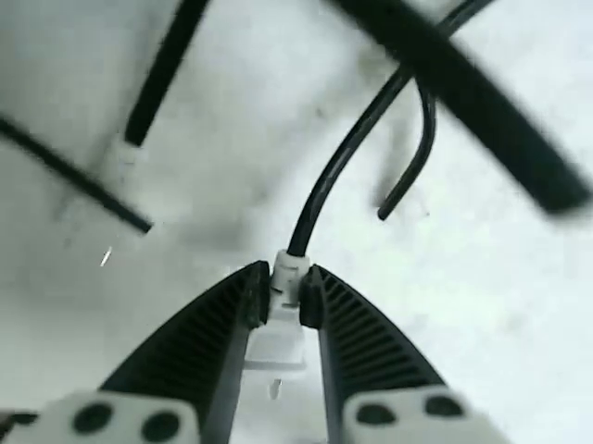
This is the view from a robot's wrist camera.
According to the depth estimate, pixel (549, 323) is 7.3 in from the camera.
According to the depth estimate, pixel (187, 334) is 3.8 in from the camera.
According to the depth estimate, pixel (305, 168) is 5.0 in from the camera.
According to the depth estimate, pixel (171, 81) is 4.2 in from the camera.
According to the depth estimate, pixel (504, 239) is 5.9 in from the camera.
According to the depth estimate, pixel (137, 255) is 5.9 in from the camera.
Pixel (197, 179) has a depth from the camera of 5.0 in.
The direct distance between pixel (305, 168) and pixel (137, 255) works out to 2.7 in.
